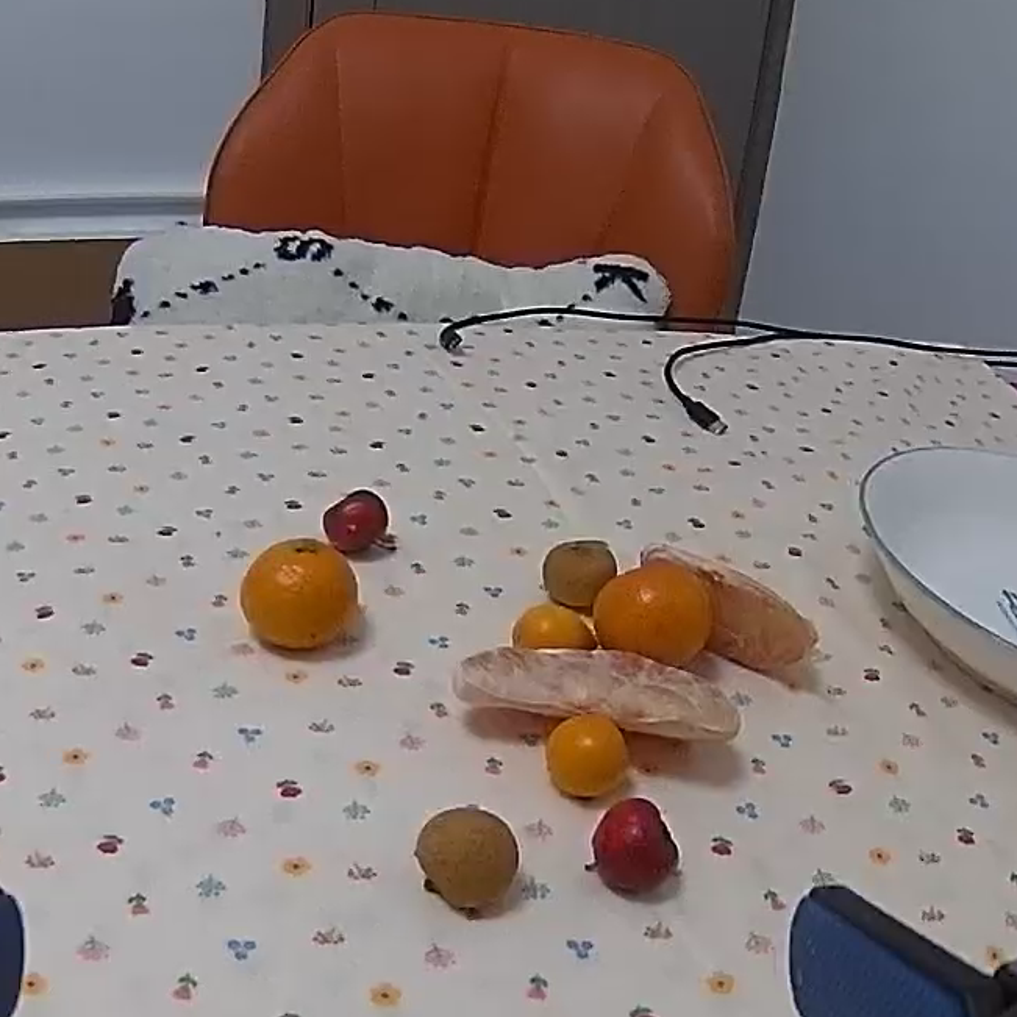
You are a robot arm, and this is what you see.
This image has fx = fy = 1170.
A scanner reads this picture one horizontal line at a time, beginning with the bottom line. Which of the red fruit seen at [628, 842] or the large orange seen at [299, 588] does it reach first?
the red fruit
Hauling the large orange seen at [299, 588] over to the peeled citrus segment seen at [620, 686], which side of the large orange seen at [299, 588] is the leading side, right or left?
right
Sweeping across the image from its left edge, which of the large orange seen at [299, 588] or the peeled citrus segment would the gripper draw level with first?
the large orange
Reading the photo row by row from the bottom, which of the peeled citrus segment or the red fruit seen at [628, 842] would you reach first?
the red fruit
